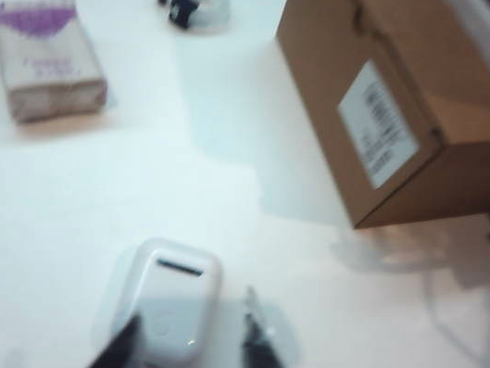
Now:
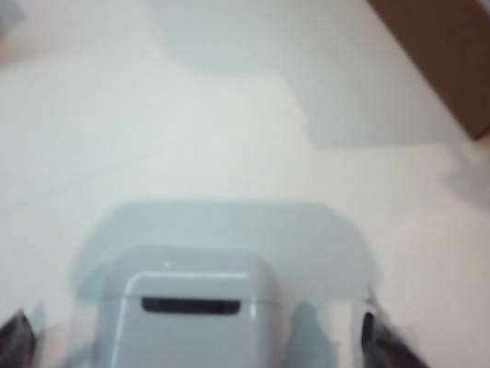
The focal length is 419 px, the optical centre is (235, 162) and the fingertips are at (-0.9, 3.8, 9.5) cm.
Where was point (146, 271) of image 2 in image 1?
[162, 248]
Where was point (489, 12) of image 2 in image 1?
[362, 160]
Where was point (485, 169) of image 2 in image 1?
[356, 246]
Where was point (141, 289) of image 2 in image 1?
[158, 256]
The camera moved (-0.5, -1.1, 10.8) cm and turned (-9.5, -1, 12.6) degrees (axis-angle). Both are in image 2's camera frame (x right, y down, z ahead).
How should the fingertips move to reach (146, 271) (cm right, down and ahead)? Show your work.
In image 1: (162, 248)
Lens distortion: small
Without the rotation = (162, 248) rotated by (9.5, 1, -12.6) degrees = (184, 190)
Shift in y = 190 - 271 = -81 px
Pixels from centre = 190 - 162 = 28 px
Depth = (focal length * move down - pixels from centre * move ahead) / shift = (419 * (-1.1) - 28 * 10.8) / (-81) = (-460.9 - 302.4) / (-81) = -763.3 / (-81) = 9.4 cm
Right of the camera = (x - centre x) * depth / focal length = (146 - 235) * 9.4 / 419 = -2.0 cm
Down from the camera = (y - centre y) * depth / focal length = (271 - 162) * 9.4 / 419 = 2.4 cm
Offset = (right, down, depth) - fingertips = (-2.0, 2.4, 9.4) - (-0.9, 3.8, 9.5) = (-1.1, -1.4, -0.1) cm
Would the fingertips close on that exact spot? maybe
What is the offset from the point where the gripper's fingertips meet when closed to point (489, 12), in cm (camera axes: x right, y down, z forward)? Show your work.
In image 1: (362, 160)
Lens distortion: small
Without the rotation = (362, 160) rotated by (9.5, 1, -12.6) degrees = (361, 61)
Shift in x = 361 - 489 = -128 px
Pixels from centre = 361 - 235 = 126 px
Depth = (focal length * move right - pixels from centre * move ahead) / shift = (419 * (-0.5) - 126 * 10.8) / (-128) = (-209.5 - 1360.8) / (-128) = -1570.3 / (-128) = 12.3 cm
Right of the camera = (x - centre x) * depth / focal length = (489 - 235) * 12.3 / 419 = 7.5 cm
Down from the camera = (y - centre y) * depth / focal length = (12 - 162) * 12.3 / 419 = -4.4 cm
Offset = (right, down, depth) - fingertips = (7.5, -4.4, 12.3) - (-0.9, 3.8, 9.5) = (8.4, -8.2, 2.8) cm
Would the fingertips close on that exact spot? no
